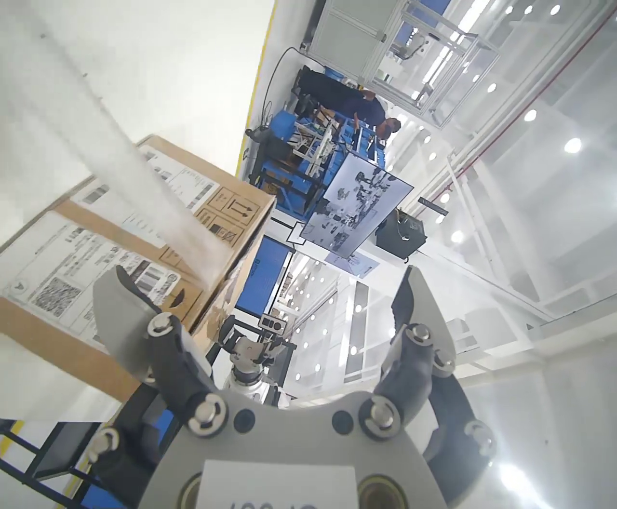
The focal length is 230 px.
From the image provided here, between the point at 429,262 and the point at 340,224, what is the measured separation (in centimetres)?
237.8

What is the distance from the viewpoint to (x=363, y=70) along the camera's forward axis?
2.70 metres

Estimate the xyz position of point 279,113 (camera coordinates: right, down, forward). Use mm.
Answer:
(-206, -1930, 3027)

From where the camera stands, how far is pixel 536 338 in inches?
153.09

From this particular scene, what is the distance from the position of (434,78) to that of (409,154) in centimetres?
233.1

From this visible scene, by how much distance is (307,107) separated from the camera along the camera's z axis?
345.9cm

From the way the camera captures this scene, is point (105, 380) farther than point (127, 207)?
No

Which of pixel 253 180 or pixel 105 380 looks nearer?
pixel 105 380

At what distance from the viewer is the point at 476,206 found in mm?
4439

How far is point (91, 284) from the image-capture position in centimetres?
17.1

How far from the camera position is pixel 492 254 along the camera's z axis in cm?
418.7

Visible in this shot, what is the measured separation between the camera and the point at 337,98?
318.9 centimetres

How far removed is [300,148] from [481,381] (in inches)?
222.64

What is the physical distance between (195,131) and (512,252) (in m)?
5.55

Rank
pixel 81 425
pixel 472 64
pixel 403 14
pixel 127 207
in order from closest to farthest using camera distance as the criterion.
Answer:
pixel 127 207, pixel 81 425, pixel 403 14, pixel 472 64

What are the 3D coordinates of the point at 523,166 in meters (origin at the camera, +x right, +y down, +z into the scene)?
(4.091, -1.656, 3.833)

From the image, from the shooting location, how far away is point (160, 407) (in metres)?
0.08

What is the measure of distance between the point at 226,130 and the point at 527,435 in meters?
6.08

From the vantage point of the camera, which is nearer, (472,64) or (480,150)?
(472,64)

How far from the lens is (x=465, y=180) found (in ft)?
15.32

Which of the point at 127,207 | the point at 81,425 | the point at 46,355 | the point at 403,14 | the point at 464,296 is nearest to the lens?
the point at 46,355

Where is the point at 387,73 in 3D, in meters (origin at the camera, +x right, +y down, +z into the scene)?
(1.260, -2.515, 3.010)

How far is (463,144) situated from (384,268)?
3143 millimetres
